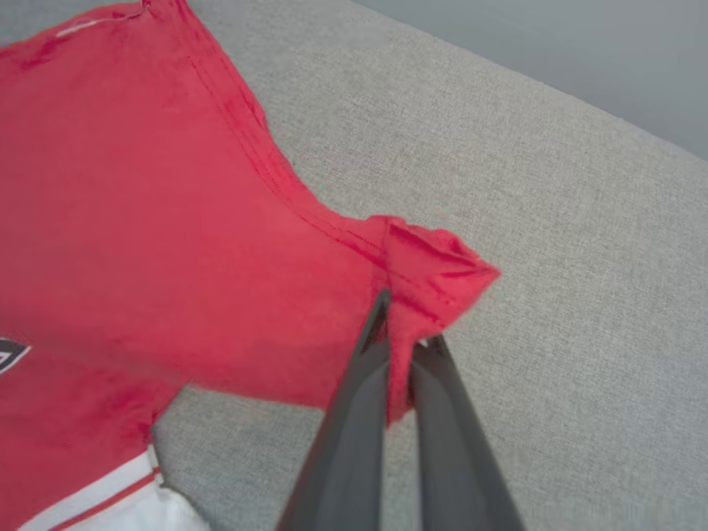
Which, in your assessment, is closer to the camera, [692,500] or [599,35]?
[692,500]

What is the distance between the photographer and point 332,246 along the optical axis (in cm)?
19.9

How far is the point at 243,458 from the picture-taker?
18.3cm

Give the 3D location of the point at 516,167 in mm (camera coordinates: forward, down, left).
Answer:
(237, -67, -110)

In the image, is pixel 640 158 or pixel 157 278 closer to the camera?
pixel 157 278

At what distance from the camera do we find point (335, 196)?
0.219 meters

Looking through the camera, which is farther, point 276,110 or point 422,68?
point 422,68

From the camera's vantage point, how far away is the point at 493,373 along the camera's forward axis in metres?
0.197

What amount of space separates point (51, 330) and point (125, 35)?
0.610 ft

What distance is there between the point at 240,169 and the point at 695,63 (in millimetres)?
445

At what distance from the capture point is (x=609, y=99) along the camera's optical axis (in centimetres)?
40.4

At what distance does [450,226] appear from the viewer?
21.7 centimetres

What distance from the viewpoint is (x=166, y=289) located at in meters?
0.191

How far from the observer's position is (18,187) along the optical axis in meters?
0.202

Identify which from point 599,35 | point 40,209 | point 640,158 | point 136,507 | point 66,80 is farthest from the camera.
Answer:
point 599,35

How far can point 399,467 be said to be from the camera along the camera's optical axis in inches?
7.22

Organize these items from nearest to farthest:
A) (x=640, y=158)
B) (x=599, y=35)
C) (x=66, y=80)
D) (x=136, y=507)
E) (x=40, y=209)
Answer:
(x=136, y=507) → (x=40, y=209) → (x=66, y=80) → (x=640, y=158) → (x=599, y=35)

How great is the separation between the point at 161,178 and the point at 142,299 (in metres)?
0.068

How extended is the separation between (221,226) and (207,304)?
0.043m

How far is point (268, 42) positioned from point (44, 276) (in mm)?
195

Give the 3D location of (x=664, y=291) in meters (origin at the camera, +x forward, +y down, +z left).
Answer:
(0.219, 0.017, -0.205)

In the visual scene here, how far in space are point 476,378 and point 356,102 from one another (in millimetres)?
190

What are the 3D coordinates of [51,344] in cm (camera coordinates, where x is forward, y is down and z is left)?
(18.3, 3.8, 14.6)
